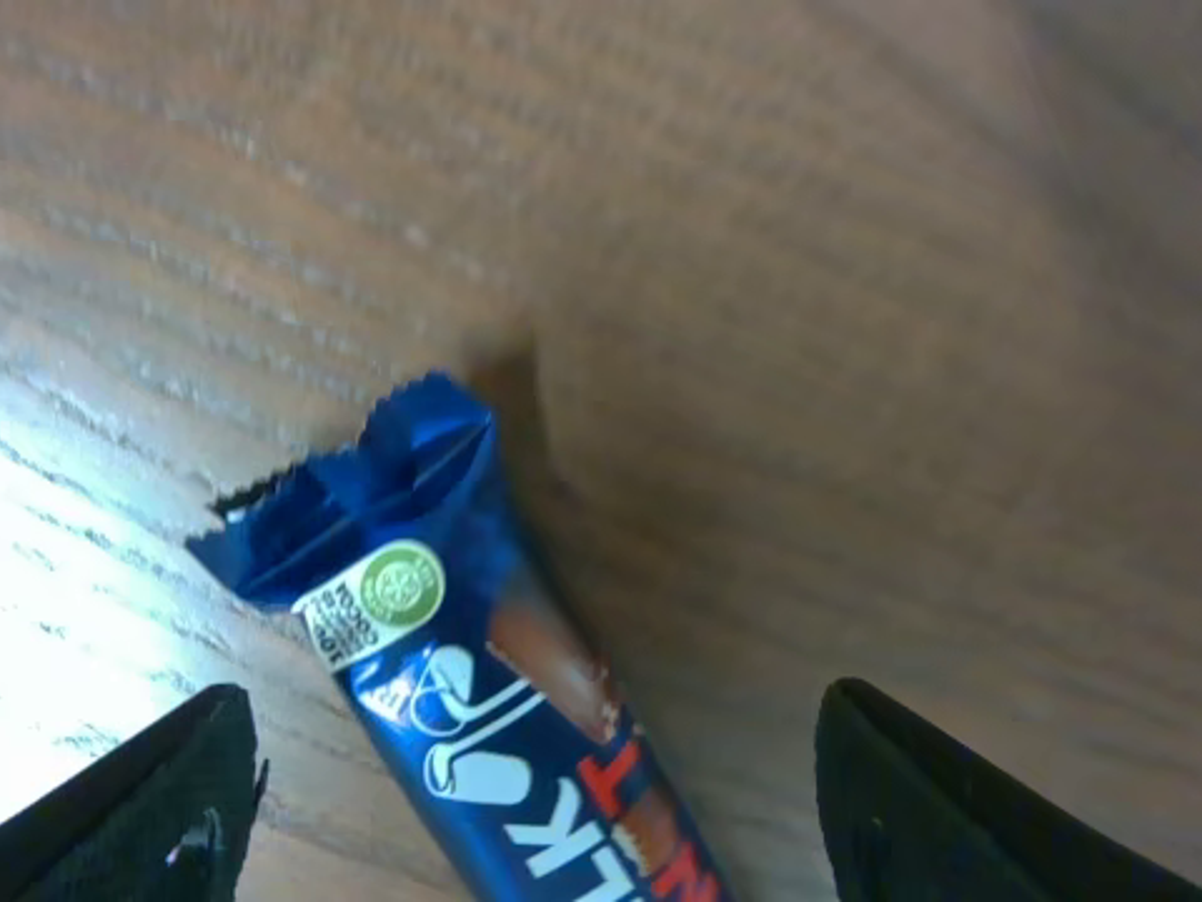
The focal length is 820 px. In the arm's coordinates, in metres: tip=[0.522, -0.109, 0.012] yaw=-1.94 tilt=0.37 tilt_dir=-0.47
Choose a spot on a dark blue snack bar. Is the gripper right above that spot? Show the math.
Dark blue snack bar: pixel (371, 542)
Spot straight below the gripper: (521, 746)
Gap right in the image ≈ -0.017 m
Gap up in the image ≈ 0.025 m
Image right, in the arm's axes = (cos(yaw), sin(yaw)) = (cos(-1.94), sin(-1.94)) = (-0.361, -0.933)
Image up, in the arm's axes = (-sin(yaw), cos(yaw)) = (0.933, -0.361)
Move = gap right × image right + gap up × image up = -0.017 × (-0.361, -0.933) + 0.025 × (0.933, -0.361) = (0.029, 0.007) m
Goal = tip + move = (0.522, -0.109) + (0.029, 0.007) = (0.551, -0.102) m
Length of the move = √(0.029² + 0.007²) = 0.030 m
Lined up (within 0.02 m)? 0.030 ≥ 0.02, so no
